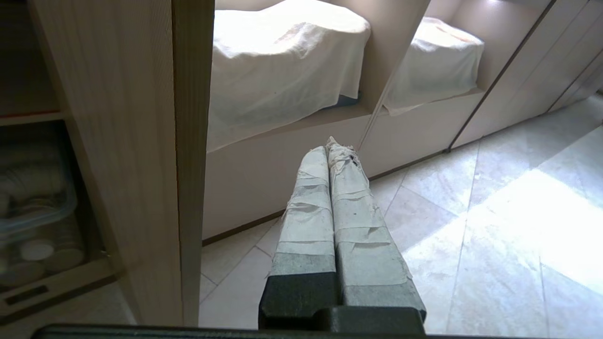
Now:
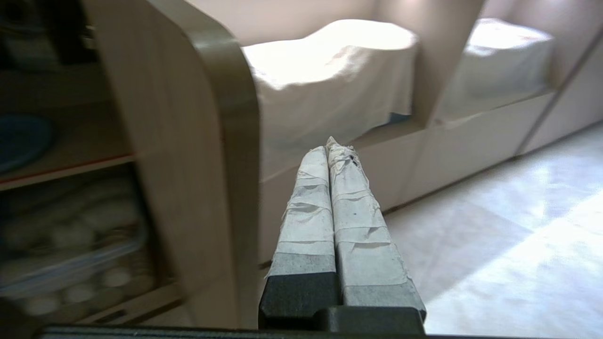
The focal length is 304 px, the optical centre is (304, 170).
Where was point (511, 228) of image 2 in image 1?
[440, 212]
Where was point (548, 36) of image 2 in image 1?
[480, 42]
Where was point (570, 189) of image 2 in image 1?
[489, 180]
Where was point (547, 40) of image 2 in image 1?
[479, 45]
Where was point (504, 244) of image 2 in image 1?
[433, 226]
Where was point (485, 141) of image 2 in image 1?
[423, 132]
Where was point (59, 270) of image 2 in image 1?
out of view
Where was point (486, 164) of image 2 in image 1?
[422, 154]
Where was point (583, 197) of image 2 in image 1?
[498, 188]
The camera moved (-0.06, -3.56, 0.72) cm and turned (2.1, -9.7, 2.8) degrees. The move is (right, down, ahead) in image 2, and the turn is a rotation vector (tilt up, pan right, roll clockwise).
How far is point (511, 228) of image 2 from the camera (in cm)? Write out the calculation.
In image 1: (440, 212)
Lens distortion: small
Corrected for the turn = (440, 212) rotated by (-2.1, 9.7, -2.8) degrees = (511, 219)
Parallax in y = 219 - 228 = -9 px, too small to triangulate
Depth by eye ≈ 119.4 cm
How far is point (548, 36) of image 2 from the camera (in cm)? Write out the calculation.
In image 1: (480, 42)
Lens distortion: small
Corrected for the turn = (480, 42) rotated by (-2.1, 9.7, -2.8) degrees = (546, 30)
Parallax in y = 30 - 36 = -6 px, too small to triangulate
Depth by eye ≈ 117.9 cm
